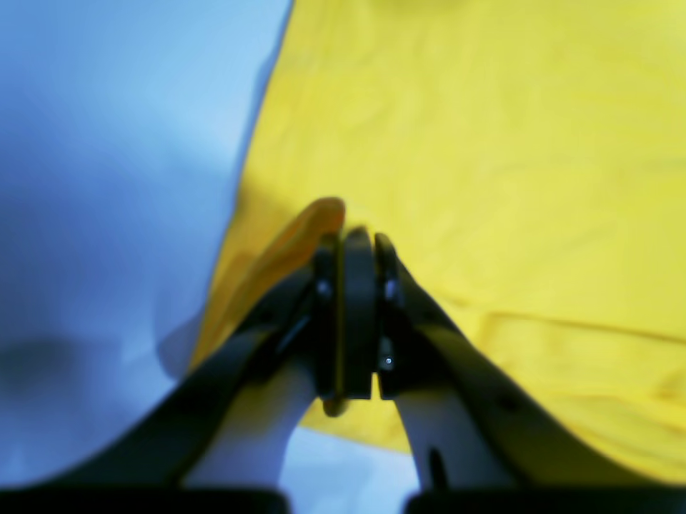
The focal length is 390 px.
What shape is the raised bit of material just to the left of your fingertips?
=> It's a narrow, curved ridge that rises to a rounded point.
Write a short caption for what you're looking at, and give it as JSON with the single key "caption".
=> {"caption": "A dark gripper at a fold of yellow fabric on a pale blue surface"}
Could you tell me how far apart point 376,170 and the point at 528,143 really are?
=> 3.4 inches
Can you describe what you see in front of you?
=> My dark gripper reaches in from the bottom of a blurry view, with its tips at a raised fold of yellow fabric. The fabric fills most of the right side and has a folded section at the lower right. It lies on a smooth, pale blue surface that shows on the left and along the bottom.
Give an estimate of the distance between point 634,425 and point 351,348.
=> 7.8 inches
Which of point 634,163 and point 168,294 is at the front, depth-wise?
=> point 168,294
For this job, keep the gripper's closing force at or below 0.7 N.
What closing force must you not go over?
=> I must not go over 0.7 N.
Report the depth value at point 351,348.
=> 3.7 inches
